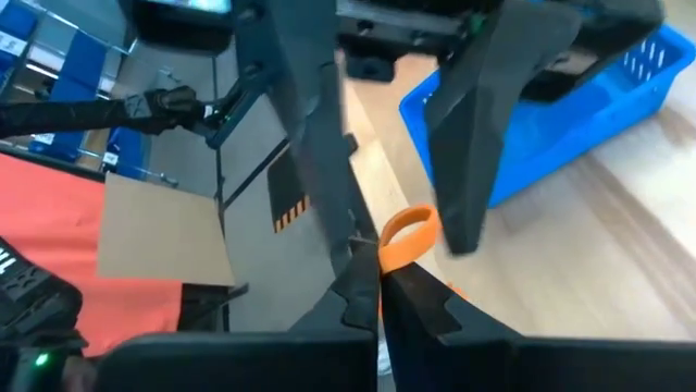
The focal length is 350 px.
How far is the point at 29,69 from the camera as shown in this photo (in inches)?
112.97

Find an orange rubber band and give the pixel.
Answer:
(408, 235)

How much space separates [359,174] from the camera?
39.9 centimetres

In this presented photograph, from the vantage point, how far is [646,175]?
217 millimetres

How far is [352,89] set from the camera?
45.1cm

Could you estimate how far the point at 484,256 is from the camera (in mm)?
274

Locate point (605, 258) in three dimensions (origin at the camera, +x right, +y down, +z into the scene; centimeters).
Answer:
(16.2, 3.8, 22.0)

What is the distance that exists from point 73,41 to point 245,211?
260.1cm

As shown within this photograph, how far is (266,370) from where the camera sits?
0.04 m

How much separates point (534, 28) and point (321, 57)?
6.6 centimetres

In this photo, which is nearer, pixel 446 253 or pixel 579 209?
pixel 579 209

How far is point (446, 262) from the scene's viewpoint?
29.5 centimetres

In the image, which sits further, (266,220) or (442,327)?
(266,220)

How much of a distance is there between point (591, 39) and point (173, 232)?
228.5 cm

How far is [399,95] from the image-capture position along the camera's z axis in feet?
1.28

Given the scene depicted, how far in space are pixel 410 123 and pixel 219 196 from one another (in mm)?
2496

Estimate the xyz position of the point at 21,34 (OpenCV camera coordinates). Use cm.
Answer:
(-272.9, -136.7, 291.9)

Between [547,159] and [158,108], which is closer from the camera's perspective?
[547,159]
